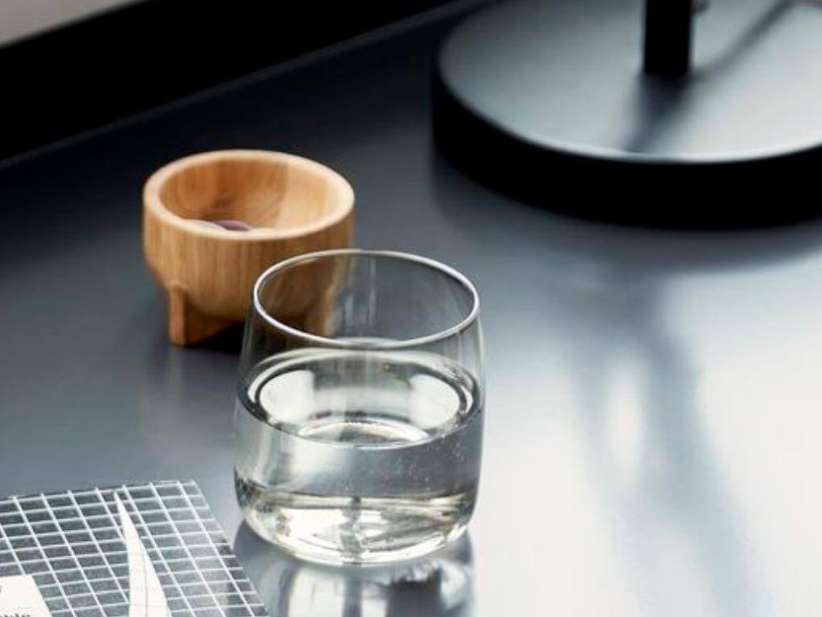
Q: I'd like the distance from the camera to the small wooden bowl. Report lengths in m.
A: 1.36 meters
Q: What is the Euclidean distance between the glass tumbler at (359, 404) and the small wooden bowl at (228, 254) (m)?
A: 0.11 meters
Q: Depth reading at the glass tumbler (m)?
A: 1.27 meters
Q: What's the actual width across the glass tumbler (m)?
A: 0.08 meters
